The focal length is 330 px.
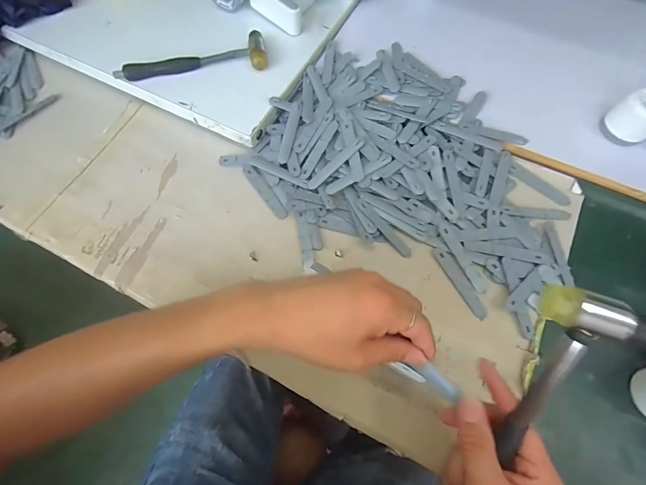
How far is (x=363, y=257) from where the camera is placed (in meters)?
0.415

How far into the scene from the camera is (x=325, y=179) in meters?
0.436

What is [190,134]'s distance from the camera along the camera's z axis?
18.72 inches

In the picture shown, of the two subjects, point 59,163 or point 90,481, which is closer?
point 59,163

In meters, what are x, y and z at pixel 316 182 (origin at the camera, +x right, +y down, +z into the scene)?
(-0.009, -0.079, 0.436)

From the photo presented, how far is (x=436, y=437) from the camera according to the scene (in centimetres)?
33.7

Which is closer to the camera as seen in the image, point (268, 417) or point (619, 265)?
point (619, 265)

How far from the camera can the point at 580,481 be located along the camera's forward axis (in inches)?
12.96

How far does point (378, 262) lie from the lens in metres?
0.412

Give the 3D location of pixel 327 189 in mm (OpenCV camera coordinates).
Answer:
(6, -69, 433)

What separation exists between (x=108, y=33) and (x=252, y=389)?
602 mm

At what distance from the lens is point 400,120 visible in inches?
17.84

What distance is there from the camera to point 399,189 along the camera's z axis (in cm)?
43.3

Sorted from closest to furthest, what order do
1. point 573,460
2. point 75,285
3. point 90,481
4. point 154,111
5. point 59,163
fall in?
point 573,460, point 59,163, point 154,111, point 90,481, point 75,285

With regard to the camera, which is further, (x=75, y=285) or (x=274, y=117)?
(x=75, y=285)

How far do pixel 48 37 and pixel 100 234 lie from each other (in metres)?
0.319

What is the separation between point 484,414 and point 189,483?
0.388m

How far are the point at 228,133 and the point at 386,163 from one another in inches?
8.66

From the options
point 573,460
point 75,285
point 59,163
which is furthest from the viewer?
point 75,285

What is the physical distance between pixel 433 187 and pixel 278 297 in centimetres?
26.8

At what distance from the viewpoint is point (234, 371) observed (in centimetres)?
53.8

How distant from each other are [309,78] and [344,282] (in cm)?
36.3

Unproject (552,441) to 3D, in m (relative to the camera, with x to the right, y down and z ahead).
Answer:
(0.239, 0.206, 0.343)
